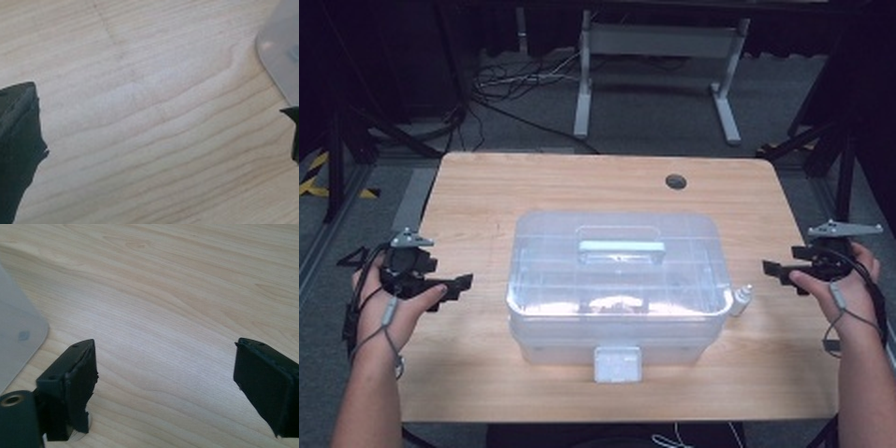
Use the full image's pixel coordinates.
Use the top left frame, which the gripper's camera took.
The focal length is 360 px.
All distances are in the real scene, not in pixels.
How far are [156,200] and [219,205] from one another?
0.112 ft

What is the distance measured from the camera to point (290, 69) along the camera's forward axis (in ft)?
0.676

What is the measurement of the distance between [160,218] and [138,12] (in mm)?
129

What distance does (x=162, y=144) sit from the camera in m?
0.197

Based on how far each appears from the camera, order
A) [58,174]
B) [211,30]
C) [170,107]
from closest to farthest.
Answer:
1. [58,174]
2. [170,107]
3. [211,30]

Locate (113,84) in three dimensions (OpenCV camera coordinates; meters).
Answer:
(-0.021, -0.016, 0.207)

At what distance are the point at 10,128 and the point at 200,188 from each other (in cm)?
12.8

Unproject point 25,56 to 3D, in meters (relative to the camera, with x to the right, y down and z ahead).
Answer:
(-0.072, -0.032, 0.205)

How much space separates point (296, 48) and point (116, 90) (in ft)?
0.336

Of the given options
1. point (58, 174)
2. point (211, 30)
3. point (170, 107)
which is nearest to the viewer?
point (58, 174)

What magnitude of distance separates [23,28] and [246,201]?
0.533 feet

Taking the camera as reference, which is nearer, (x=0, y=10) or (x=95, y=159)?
(x=95, y=159)

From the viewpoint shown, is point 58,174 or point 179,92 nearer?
point 58,174

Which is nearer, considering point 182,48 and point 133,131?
point 133,131

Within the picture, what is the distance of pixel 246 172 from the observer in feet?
0.647

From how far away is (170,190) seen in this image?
0.187m

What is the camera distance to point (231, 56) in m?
0.226

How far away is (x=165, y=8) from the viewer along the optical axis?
9.20 inches

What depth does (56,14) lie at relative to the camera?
0.220m

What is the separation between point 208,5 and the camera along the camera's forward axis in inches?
9.44

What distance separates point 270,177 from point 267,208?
17 millimetres

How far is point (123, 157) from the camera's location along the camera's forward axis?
0.190 meters

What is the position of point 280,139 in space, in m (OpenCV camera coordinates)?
(0.076, 0.016, 0.208)
